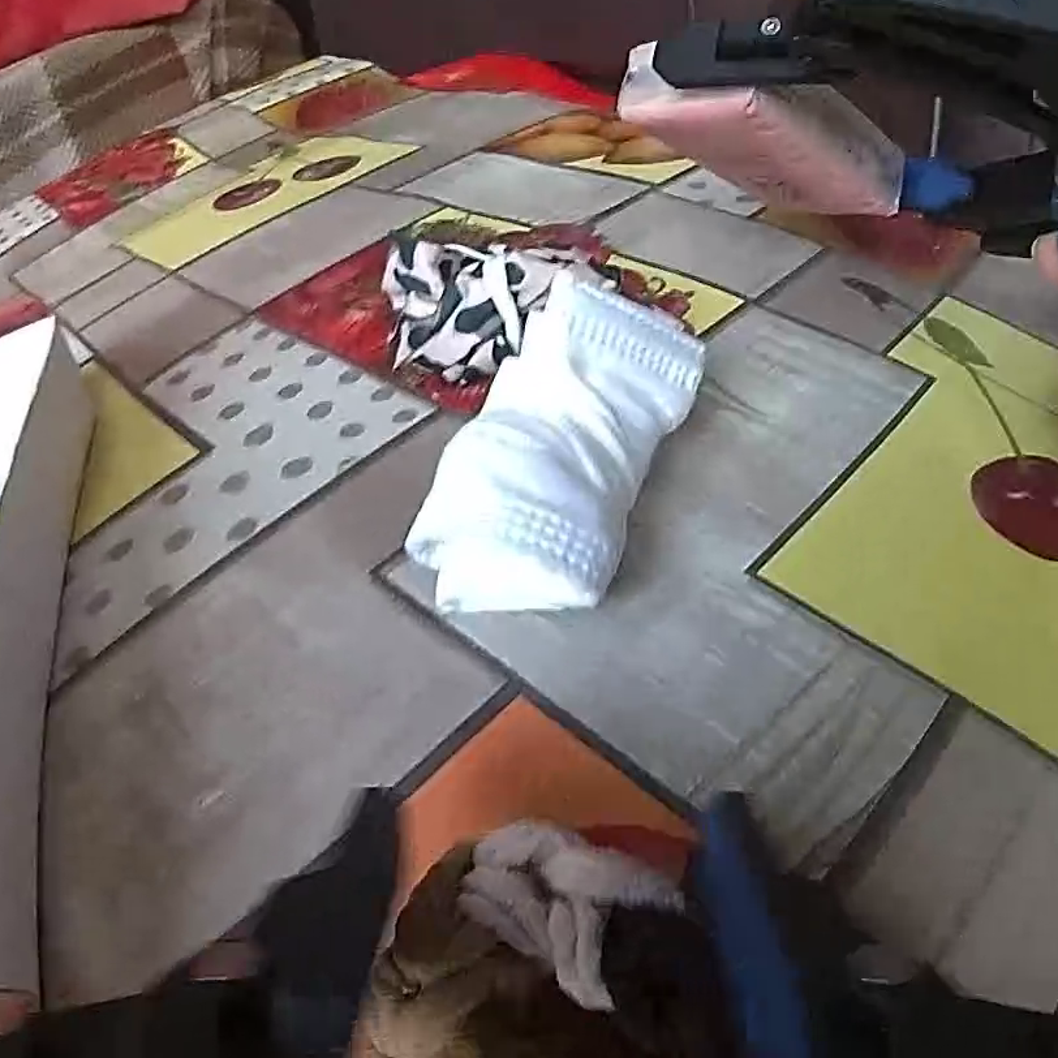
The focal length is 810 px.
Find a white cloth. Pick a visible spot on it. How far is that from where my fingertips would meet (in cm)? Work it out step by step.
Where the fingertips would meet: pixel (547, 831), depth: about 13.1 cm
White cloth: pixel (519, 525), depth: about 15.1 cm
Ahead = object depth - fingertip depth = 15.1 - 13.1 = 2.0 cm
Right of the fingertips: about -0.5 cm
Down from the fingertips: about -5.3 cm
Total distance = sqrt(ahead^2 + right^2 + down^2) = sqrt(2.0^2 + (-0.5)^2 + (-5.3)^2) = 5.7 cm
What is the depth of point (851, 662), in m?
0.155
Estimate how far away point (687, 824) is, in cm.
13.8
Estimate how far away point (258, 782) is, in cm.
15.2
